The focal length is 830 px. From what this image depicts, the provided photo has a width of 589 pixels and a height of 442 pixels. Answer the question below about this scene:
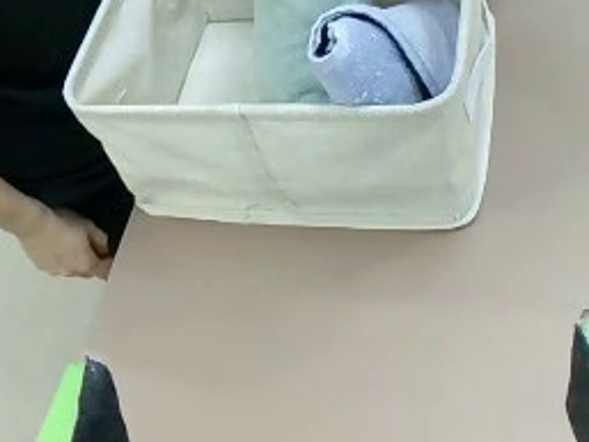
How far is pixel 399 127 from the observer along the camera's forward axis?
1.645ft

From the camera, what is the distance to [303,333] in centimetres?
58.8

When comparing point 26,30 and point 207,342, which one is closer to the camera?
point 207,342

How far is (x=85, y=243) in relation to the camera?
0.919m

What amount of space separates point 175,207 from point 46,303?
1207mm

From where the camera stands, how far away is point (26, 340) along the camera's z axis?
5.627 feet

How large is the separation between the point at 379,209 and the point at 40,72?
1.305 ft

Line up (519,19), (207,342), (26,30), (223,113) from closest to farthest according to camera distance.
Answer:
(223,113) < (207,342) < (519,19) < (26,30)

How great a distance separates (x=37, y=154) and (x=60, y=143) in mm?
29

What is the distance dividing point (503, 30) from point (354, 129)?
243 mm

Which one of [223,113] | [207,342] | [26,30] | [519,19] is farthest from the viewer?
[26,30]

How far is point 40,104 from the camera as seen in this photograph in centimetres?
80.6

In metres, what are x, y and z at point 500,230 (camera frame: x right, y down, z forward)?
(0.148, 0.008, 0.588)

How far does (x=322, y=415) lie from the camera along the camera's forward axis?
0.554 meters

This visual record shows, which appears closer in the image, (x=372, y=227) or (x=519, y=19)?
(x=372, y=227)

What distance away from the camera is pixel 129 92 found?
2.102 ft

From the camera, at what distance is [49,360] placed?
65.98 inches

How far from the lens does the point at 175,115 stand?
0.536 metres

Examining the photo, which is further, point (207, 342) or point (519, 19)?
point (519, 19)

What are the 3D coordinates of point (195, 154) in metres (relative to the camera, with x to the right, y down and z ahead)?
(-0.068, -0.046, 0.572)

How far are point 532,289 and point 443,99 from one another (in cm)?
16.1

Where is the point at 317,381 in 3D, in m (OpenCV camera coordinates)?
(0.016, 0.111, 0.567)

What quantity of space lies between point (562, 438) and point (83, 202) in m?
0.636
